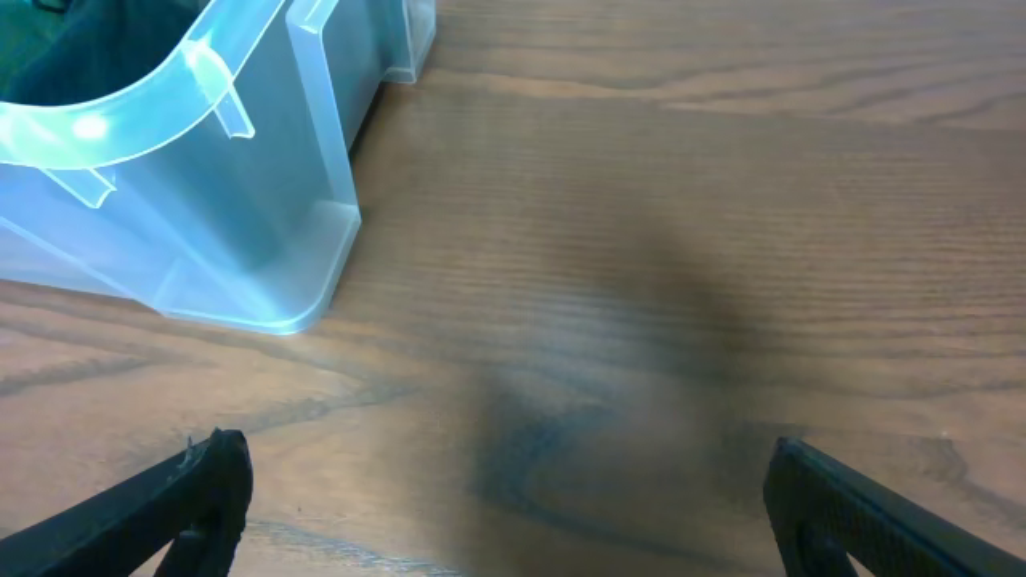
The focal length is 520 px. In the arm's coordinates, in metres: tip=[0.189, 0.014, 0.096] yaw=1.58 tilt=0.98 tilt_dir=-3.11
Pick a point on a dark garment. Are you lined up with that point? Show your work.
Dark garment: pixel (119, 37)
Where the gripper would land if it went straight down: (517, 541)
Offset right in the image ≈ -0.154 m
Offset up in the image ≈ 0.167 m
Image right, in the arm's axes = (cos(yaw), sin(yaw)) = (cos(1.58), sin(1.58)) = (-0.009, 1.000)
Image up, in the arm's axes = (-sin(yaw), cos(yaw)) = (-1.000, -0.009)
Move = offset right × image right + offset up × image up = -0.154 × (-0.009, 1.000) + 0.167 × (-1.000, -0.009) = (-0.166, -0.156) m
New position = tip + move = (0.189, 0.014) + (-0.166, -0.156) = (0.023, -0.142) m
Distance to move = √((-0.166)² + (-0.156)²) = 0.228 m
Lined up (within 0.02 m)? 0.228 ≥ 0.02, so no
